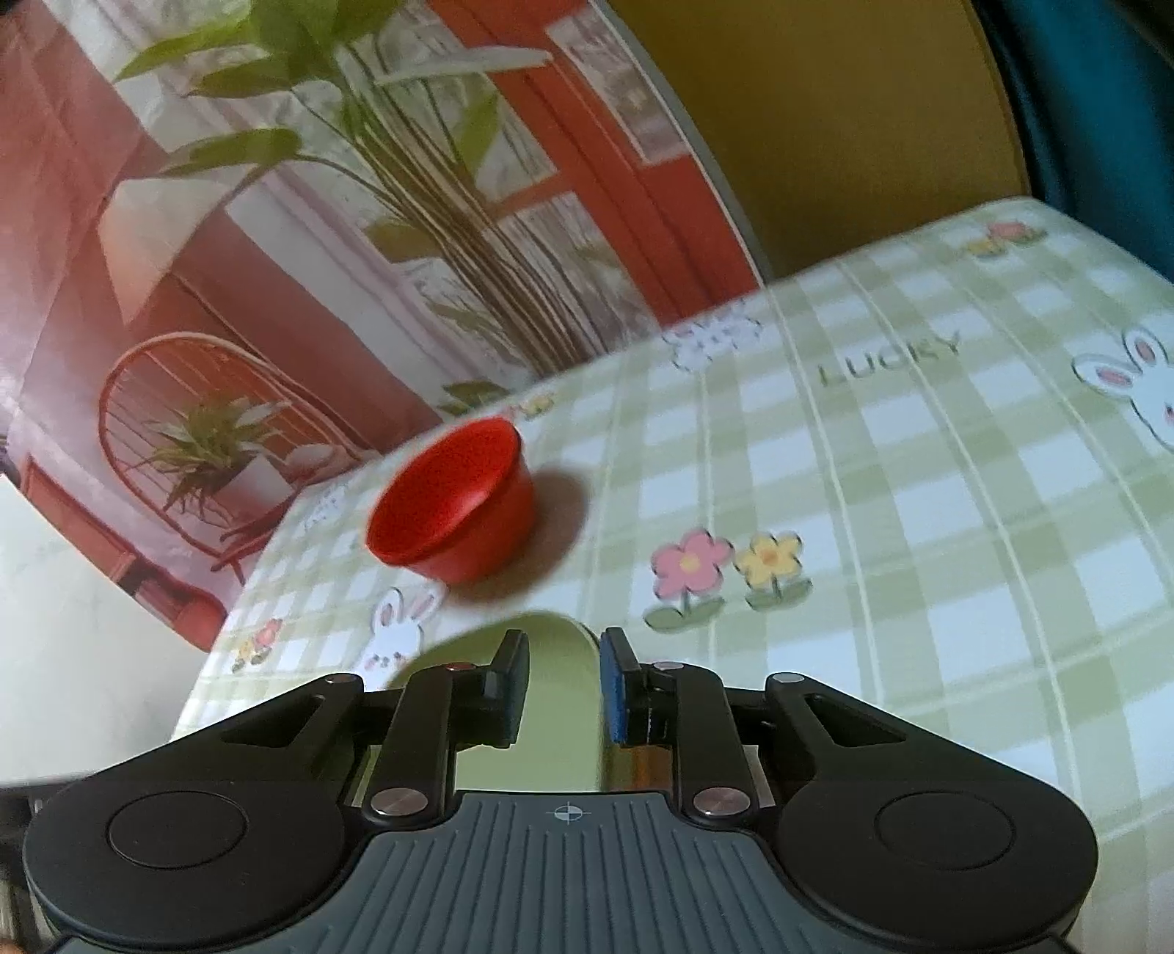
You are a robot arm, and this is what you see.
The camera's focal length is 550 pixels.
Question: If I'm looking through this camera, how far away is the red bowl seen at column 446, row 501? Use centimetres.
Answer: About 38.2 centimetres.

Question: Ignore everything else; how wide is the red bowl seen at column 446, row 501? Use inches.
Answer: That'd be about 3.9 inches.

